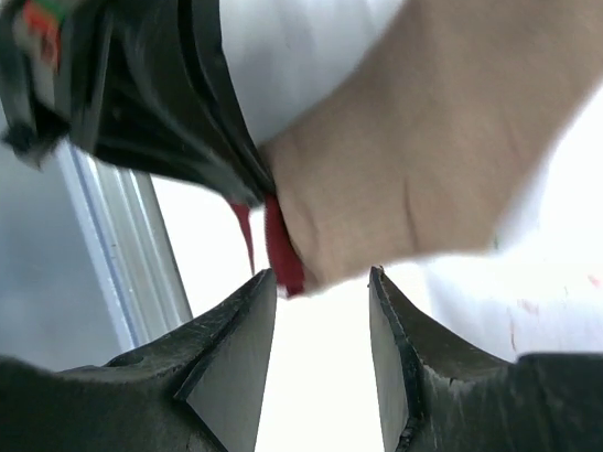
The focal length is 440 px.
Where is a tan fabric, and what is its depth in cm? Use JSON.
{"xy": [407, 167], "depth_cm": 19.1}
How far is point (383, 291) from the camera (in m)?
0.121
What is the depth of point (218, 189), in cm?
20.9
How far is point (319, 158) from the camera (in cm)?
21.0
